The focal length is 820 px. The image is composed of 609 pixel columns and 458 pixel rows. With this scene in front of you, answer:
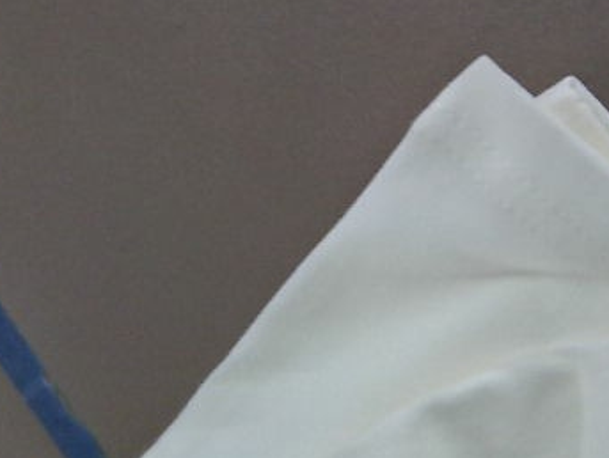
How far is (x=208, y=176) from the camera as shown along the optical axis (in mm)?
208

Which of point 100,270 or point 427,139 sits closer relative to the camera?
point 427,139

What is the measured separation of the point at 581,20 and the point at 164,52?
104mm

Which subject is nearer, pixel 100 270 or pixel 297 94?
pixel 297 94

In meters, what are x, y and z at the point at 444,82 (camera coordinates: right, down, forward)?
(0.032, -0.034, 0.185)

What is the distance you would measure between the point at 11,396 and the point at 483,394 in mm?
129

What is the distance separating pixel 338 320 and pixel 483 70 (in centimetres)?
6.5

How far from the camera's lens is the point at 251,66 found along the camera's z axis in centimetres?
20.2

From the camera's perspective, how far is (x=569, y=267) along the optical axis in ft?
0.548

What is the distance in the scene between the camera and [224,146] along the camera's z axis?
0.206 meters

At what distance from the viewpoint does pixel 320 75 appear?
0.196 metres

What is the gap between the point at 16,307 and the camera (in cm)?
23.0

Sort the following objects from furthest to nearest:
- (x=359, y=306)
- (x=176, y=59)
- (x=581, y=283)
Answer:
(x=176, y=59), (x=359, y=306), (x=581, y=283)

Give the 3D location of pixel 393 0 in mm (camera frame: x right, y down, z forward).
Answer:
(21, -54, 189)

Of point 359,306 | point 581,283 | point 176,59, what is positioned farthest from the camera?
point 176,59

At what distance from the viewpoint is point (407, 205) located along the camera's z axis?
0.181 m

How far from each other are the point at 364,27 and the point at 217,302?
77 millimetres

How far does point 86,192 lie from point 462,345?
107 millimetres

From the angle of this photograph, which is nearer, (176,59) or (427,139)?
(427,139)

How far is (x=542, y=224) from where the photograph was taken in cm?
16.8

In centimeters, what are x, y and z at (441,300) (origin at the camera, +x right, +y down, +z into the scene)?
(3.0, 1.6, 17.8)

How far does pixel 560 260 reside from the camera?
167mm
